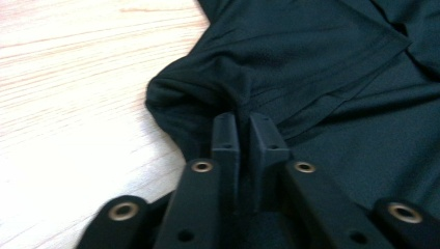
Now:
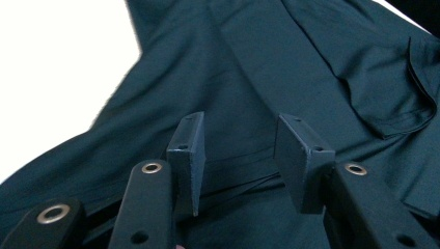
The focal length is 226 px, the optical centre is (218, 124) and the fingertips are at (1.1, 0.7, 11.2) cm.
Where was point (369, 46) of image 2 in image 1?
out of view
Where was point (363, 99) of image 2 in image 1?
[421, 46]
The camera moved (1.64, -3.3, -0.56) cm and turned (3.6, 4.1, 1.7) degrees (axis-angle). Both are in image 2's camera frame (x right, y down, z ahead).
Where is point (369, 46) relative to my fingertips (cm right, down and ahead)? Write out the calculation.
In image 1: out of view, so can't triangulate
Depth by eye ≈ 25.2 cm
Right of the camera ≈ 17.1 cm
Down from the camera ≈ -8.8 cm
Offset = (right, down, depth) - fingertips = (17.1, -8.8, 25.2) - (1.1, 0.7, 11.2) = (16.0, -9.5, 14.0) cm
Is that point where the fingertips would close? no
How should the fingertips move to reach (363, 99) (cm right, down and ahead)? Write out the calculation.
In image 1: (421, 46)
Lens distortion: small
Without the rotation = (421, 46) rotated by (-3.6, -4.1, -1.7) degrees = (388, 60)
Parallax in y = 60 - 99 = -39 px
Pixels from centre = 60 - 124 = -64 px
Depth = (focal length × move down - pixels from centre × move ahead) / parallax = (226 × (-3.3) - (-64) × (-0.56)) / (-39) = (-745.8 - 35.84) / (-39) = -781.64 / (-39) = 20.0 cm
Right of the camera = (x - centre x) × depth / focal length = (363 - 218) × 20.0 / 226 = 12.8 cm
Down from the camera = (y - centre y) × depth / focal length = (99 - 124) × 20.0 / 226 = -2.2 cm
Offset = (right, down, depth) - fingertips = (12.8, -2.2, 20.0) - (1.1, 0.7, 11.2) = (11.7, -2.9, 8.8) cm
Is that point where the fingertips would close? no
